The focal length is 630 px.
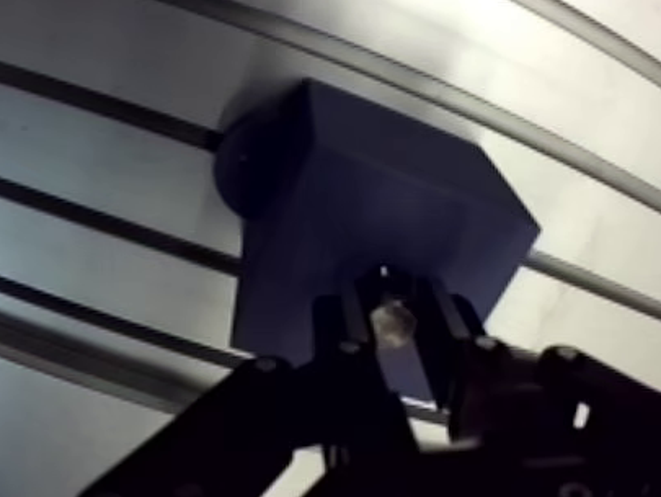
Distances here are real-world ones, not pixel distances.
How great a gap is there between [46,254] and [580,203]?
9.24 inches

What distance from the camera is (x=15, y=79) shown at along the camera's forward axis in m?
0.220

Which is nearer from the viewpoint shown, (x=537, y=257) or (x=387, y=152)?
(x=387, y=152)

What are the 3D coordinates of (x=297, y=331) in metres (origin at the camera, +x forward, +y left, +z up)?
(0.195, 0.010, -0.026)

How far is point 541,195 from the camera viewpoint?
0.256m

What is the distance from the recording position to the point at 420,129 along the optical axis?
0.733 ft

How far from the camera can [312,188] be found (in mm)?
174

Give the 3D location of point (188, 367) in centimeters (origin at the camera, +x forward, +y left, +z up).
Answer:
(29.1, 6.7, -5.7)

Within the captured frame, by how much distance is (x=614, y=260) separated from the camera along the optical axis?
27.4cm

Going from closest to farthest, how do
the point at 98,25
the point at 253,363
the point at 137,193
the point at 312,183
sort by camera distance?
the point at 253,363 → the point at 312,183 → the point at 98,25 → the point at 137,193

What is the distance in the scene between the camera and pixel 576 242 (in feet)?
0.880

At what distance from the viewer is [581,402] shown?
0.419 ft

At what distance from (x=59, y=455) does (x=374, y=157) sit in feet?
0.805

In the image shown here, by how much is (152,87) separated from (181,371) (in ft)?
0.455

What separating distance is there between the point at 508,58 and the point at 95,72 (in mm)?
157

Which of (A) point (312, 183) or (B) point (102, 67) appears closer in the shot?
(A) point (312, 183)

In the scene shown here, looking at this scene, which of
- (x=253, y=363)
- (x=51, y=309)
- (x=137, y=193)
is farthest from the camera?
(x=51, y=309)

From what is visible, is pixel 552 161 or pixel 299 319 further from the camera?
pixel 552 161

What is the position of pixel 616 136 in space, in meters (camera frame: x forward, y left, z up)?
(0.244, -0.122, 0.047)

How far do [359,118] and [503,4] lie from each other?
7.5 cm

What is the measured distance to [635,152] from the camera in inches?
9.79

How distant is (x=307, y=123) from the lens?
0.622ft

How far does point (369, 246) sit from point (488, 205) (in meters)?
0.037
